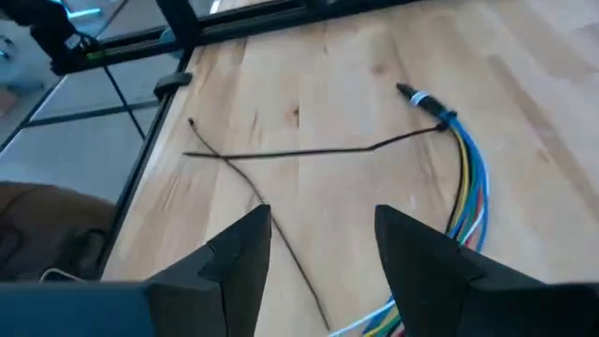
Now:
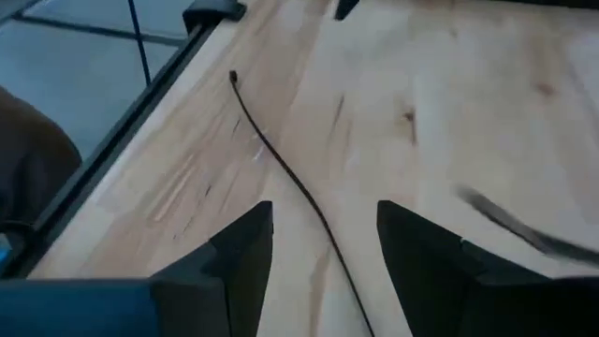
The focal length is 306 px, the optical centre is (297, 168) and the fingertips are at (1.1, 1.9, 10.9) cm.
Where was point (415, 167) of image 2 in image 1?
[298, 141]
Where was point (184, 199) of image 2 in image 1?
[173, 205]
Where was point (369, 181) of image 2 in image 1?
[273, 156]
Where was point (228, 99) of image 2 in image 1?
[190, 136]
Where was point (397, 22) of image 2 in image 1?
[290, 52]
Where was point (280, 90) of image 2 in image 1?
[219, 121]
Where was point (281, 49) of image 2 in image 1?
[217, 94]
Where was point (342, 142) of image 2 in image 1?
[257, 141]
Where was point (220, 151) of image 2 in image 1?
[190, 168]
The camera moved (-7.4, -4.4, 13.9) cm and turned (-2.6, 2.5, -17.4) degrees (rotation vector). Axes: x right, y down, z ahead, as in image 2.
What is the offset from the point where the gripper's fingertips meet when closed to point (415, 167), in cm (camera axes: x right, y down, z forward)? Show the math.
Match in image 1: (298, 141)
Lens distortion: small
Without the rotation = (298, 141) rotated by (2.6, -2.5, 17.4) degrees = (295, 127)
Disparity in x = 295 − 415 = -120 px
Pixels from centre = 295 − 297 = -2 px
Depth = (focal length × move right − pixels from centre × move ahead) ÷ disparity = (306 × (-7.4) − (-2) × 13.9) ÷ (-120) = (-2264.4 − (-27.8)) ÷ (-120) = -2236.6 ÷ (-120) = 18.6 cm
Right of the camera = (x − centre x) × depth ÷ focal length = (415 − 297) × 18.6 ÷ 306 = 7.2 cm
Down from the camera = (y − centre y) × depth ÷ focal length = (167 − 168) × 18.6 ÷ 306 = -0.1 cm
Offset = (right, down, depth) − fingertips = (7.2, -0.1, 18.6) − (1.1, 1.9, 10.9) = (6.1, -2.0, 7.7) cm
Between the fingers? no
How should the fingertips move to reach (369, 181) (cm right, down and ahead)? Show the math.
Match in image 1: (273, 156)
Lens distortion: small
Without the rotation = (273, 156) rotated by (2.6, -2.5, 17.4) degrees = (266, 133)
Disparity in x = 266 − 369 = -103 px
Pixels from centre = 266 − 297 = -31 px
Depth = (focal length × move right − pixels from centre × move ahead) ÷ disparity = (306 × (-7.4) − (-31) × 13.9) ÷ (-103) = (-2264.4 − (-430.9)) ÷ (-103) = -1833.5 ÷ (-103) = 17.8 cm
Right of the camera = (x − centre x) × depth ÷ focal length = (369 − 297) × 17.8 ÷ 306 = 4.2 cm
Down from the camera = (y − centre y) × depth ÷ focal length = (181 − 168) × 17.8 ÷ 306 = 0.8 cm
Offset = (right, down, depth) − fingertips = (4.2, 0.8, 17.8) − (1.1, 1.9, 10.9) = (3.1, -1.1, 6.9) cm
Between the fingers? no
